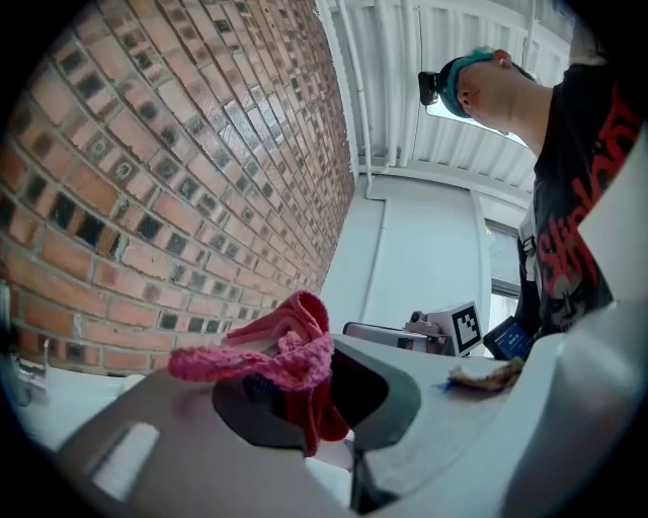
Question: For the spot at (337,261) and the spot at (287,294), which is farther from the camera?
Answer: The spot at (337,261)

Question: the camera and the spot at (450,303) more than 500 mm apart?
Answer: Yes

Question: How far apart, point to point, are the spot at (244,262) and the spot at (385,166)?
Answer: 1572 mm

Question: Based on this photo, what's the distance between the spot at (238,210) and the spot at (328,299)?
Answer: 969 mm

